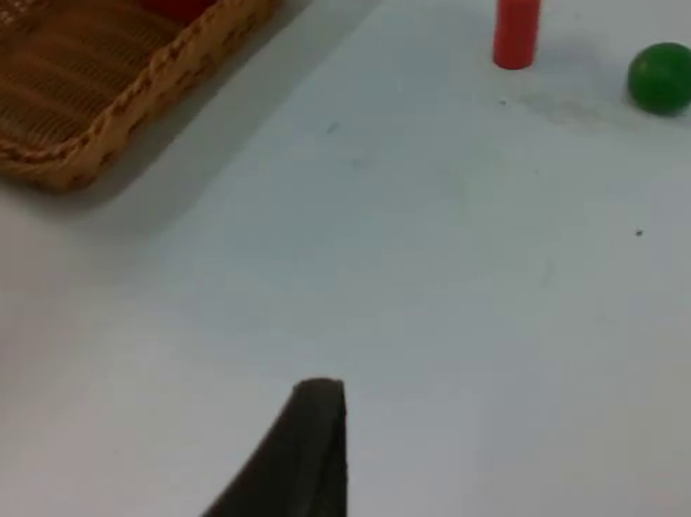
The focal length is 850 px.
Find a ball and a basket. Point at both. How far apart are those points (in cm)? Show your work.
Ball: pixel (666, 70), depth: about 52.1 cm
Basket: pixel (53, 66), depth: about 58.5 cm
Difference across the image: about 39.6 cm
Depth difference = 58.5 - 52.1 = 6.4 cm
Distance = sqrt(difference across the image^2 + depth difference^2) = sqrt(39.6^2 + 6.4^2) = 40.1 cm
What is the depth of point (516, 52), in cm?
56.9
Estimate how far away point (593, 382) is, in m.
0.425
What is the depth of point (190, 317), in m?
0.463
